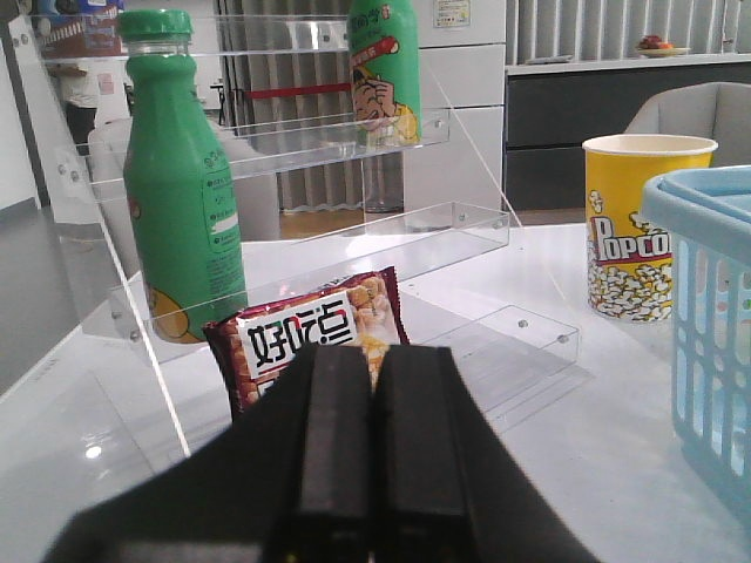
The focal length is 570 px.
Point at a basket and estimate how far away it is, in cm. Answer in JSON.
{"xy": [702, 205], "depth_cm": 31.0}
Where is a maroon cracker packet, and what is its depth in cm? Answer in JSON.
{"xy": [356, 310], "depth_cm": 39.2}
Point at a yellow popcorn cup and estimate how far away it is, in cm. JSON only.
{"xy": [629, 258], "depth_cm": 57.1}
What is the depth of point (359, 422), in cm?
8.7
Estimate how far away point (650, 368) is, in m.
0.508
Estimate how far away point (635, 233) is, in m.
0.561
